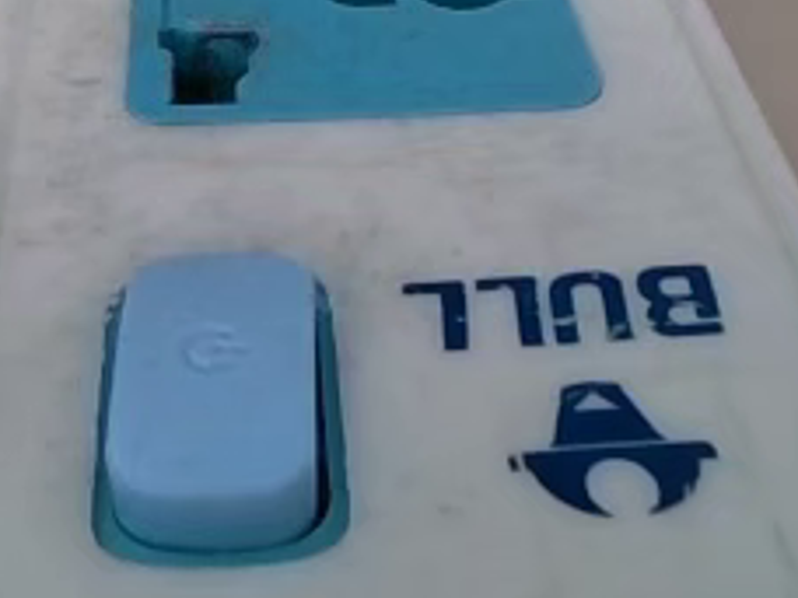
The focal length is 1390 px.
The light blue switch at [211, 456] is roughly 1.0 centimetres across.
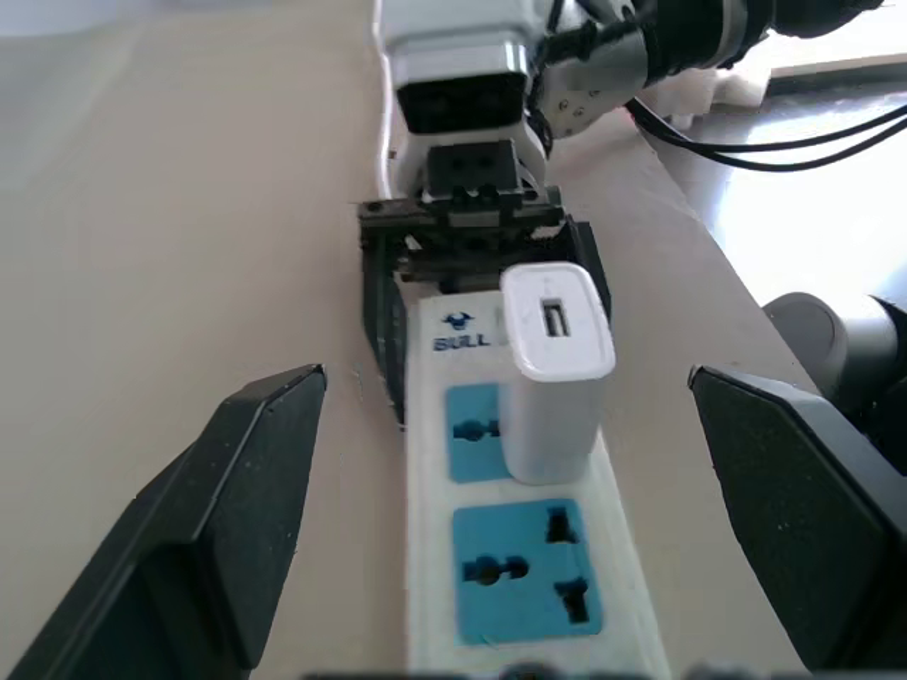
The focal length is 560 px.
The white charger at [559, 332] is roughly 2.1 centimetres across.
